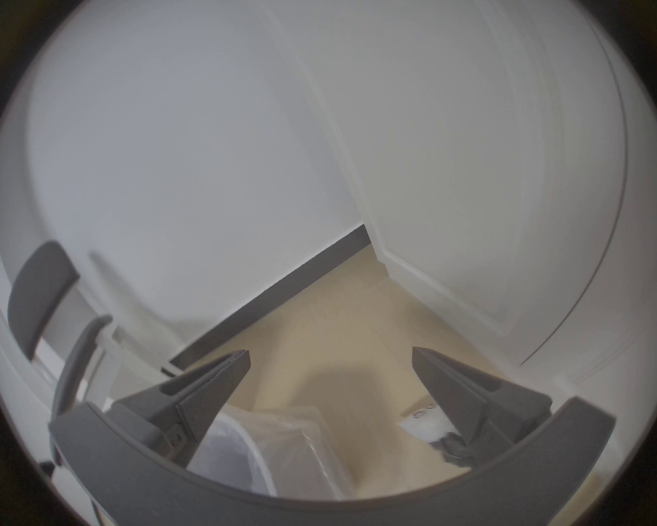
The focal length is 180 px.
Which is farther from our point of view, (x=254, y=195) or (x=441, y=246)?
(x=254, y=195)

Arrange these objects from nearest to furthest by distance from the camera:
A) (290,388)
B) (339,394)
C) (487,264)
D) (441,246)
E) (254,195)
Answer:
1. (487,264)
2. (441,246)
3. (339,394)
4. (290,388)
5. (254,195)

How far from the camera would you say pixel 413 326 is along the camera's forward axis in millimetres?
392

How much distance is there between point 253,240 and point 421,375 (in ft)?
1.755

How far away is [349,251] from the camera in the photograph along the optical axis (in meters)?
0.654

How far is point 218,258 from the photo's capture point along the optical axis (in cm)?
49.6

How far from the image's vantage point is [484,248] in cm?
15.9

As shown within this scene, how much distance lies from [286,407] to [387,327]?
1.080 feet

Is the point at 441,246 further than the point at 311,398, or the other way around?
the point at 311,398

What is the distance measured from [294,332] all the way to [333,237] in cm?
34.1

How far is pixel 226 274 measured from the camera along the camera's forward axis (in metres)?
0.525

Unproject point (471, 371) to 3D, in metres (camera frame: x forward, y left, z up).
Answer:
(0.052, -0.058, -0.044)

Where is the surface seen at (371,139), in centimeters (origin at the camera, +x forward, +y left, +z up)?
(21.1, -6.0, 17.1)

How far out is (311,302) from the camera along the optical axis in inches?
23.95

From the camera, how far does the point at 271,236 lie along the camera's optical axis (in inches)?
20.95

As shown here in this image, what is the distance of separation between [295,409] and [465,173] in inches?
20.99

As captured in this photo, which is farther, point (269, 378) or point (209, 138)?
point (269, 378)

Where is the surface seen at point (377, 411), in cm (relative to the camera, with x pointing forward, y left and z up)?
(28.8, -10.0, -30.1)

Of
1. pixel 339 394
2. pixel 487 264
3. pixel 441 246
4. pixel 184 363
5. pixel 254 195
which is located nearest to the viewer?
pixel 487 264

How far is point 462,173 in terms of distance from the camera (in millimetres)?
131

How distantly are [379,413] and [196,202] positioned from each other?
2.235 ft

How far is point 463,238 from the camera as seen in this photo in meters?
0.184

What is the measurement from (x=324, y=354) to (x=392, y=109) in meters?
0.508
